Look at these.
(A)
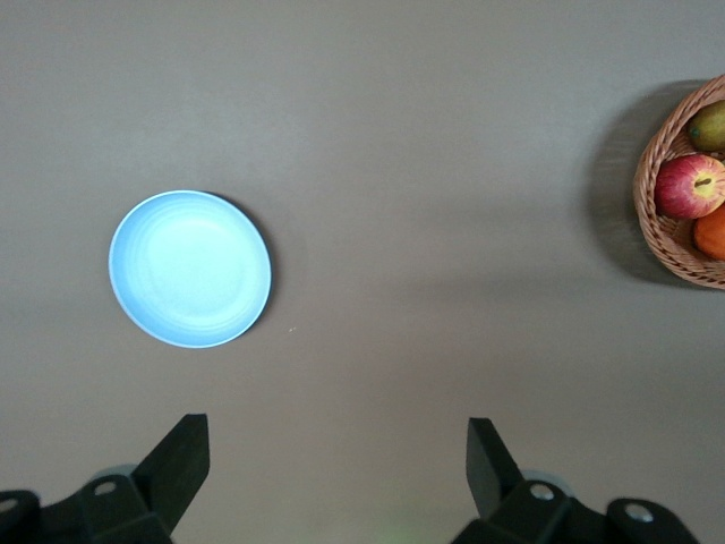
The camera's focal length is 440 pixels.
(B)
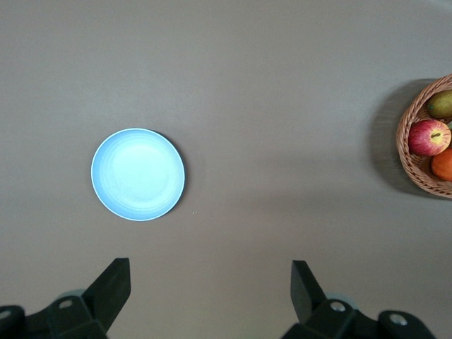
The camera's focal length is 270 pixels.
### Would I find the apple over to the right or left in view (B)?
right

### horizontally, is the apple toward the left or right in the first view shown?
right

